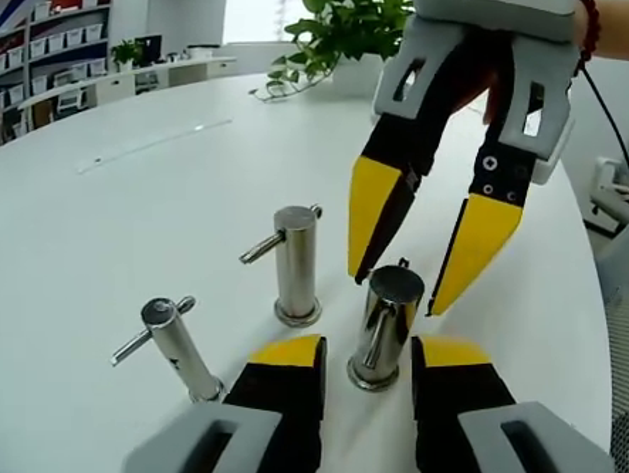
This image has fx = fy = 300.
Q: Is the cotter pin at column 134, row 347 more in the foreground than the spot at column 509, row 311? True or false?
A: True
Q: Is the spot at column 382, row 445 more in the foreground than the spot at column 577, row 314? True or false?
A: True
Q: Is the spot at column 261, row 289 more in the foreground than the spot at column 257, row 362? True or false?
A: False
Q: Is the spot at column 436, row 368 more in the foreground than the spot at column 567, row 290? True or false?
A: True
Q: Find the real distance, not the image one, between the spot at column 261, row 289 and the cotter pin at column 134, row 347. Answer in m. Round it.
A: 0.11 meters
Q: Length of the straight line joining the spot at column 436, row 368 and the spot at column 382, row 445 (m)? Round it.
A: 0.06 meters
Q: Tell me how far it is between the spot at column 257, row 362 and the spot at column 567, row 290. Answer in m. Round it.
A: 0.23 meters
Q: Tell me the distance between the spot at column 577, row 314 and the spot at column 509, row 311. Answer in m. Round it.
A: 0.06 meters
